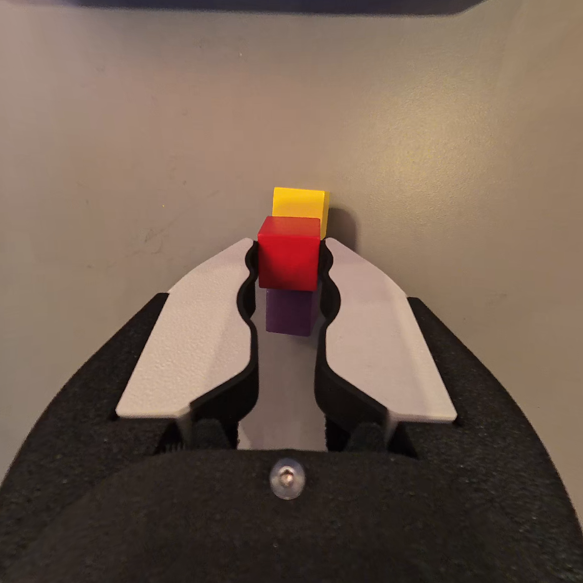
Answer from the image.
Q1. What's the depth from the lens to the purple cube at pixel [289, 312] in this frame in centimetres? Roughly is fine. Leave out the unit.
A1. 16

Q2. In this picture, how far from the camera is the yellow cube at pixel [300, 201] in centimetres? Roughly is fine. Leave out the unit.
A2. 14

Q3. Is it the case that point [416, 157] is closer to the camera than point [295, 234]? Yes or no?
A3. No

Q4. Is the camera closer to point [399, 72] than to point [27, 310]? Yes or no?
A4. Yes

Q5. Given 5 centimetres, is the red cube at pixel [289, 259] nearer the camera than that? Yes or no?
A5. No

